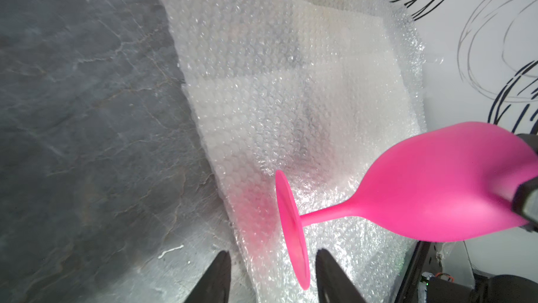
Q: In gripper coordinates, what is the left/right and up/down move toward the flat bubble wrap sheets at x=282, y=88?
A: right 9 mm and up 45 mm
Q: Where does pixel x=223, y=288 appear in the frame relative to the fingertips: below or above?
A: below
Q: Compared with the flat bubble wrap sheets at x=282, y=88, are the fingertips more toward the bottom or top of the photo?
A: bottom
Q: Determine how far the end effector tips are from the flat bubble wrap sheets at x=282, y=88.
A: 143 mm
